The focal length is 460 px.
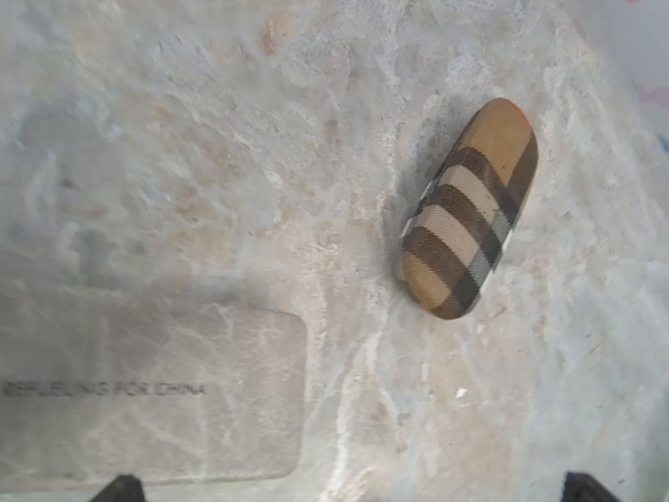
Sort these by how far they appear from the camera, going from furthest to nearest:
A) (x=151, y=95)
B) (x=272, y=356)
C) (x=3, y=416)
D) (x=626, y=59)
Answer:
(x=626, y=59) → (x=151, y=95) → (x=272, y=356) → (x=3, y=416)

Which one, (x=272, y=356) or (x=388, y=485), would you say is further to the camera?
(x=388, y=485)

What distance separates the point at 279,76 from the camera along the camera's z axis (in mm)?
270

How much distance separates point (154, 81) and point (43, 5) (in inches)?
2.22

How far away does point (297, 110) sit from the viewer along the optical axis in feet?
0.891

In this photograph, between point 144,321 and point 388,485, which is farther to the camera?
point 388,485

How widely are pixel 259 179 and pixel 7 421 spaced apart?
14.5 cm

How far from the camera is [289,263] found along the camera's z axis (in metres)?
0.251

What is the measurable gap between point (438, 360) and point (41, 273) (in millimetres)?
212

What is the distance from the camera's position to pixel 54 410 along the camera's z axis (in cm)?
16.8

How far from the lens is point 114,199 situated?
0.718ft

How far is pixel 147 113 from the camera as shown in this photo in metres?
0.233

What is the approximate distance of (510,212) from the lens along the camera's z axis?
289 millimetres

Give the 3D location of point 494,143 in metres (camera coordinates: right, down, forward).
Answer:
(0.103, -0.065, 0.289)

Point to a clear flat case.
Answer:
[51,383]

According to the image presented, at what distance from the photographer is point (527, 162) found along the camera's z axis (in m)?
0.306

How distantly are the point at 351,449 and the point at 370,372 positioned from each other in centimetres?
3.8

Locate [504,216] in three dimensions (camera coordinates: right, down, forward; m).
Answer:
(0.107, -0.021, 0.284)
